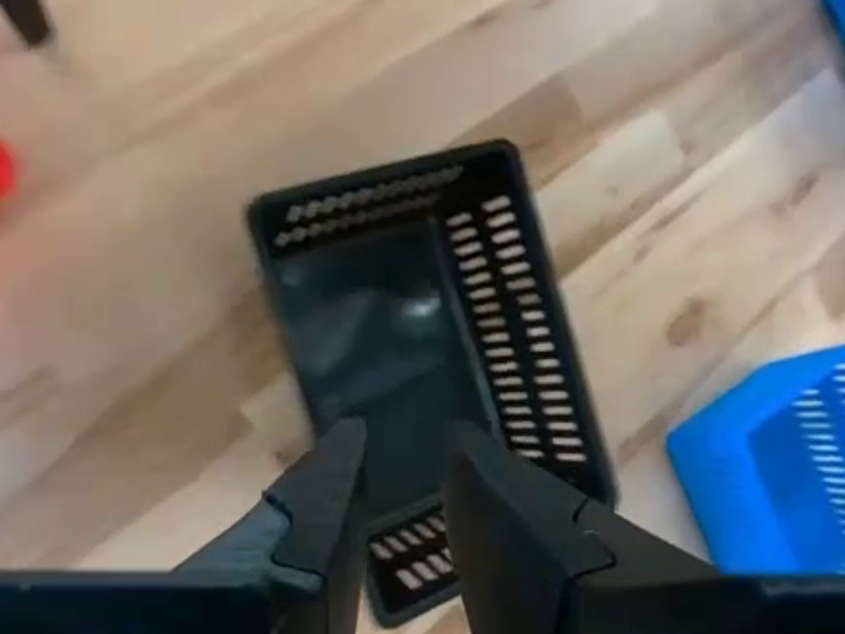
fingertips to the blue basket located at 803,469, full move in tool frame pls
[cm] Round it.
right by 25 cm, down by 14 cm, forward by 22 cm
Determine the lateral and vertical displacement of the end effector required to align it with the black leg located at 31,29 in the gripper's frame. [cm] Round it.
left by 13 cm, up by 9 cm
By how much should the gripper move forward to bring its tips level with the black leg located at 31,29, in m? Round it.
0.16 m
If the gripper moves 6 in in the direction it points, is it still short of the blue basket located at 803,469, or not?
yes
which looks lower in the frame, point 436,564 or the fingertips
point 436,564
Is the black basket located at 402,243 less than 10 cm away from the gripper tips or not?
no
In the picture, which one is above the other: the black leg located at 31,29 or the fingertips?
the black leg located at 31,29
